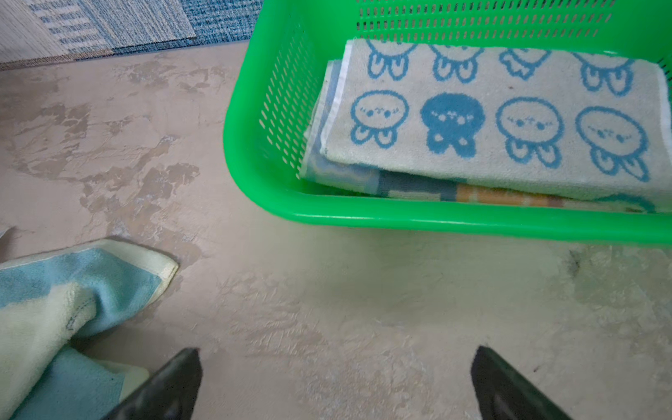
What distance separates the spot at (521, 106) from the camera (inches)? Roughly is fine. 9 in
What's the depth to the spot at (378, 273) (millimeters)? 227 mm
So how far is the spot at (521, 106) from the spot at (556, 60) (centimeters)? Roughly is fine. 5 cm
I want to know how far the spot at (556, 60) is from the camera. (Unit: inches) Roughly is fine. 9 in
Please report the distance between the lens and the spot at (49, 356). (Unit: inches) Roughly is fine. 8 in
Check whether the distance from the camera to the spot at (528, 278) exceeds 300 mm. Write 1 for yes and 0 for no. 0
